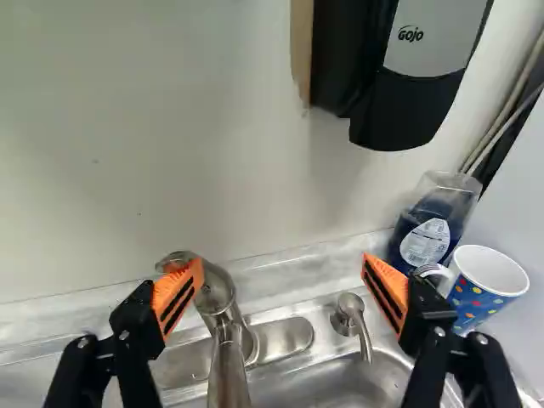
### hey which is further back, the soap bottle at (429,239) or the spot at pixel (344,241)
spot at pixel (344,241)

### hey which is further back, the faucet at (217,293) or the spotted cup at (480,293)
spotted cup

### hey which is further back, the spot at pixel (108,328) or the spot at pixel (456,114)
spot at pixel (108,328)

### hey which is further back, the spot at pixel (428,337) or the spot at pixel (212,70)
spot at pixel (212,70)

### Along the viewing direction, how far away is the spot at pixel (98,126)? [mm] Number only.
199

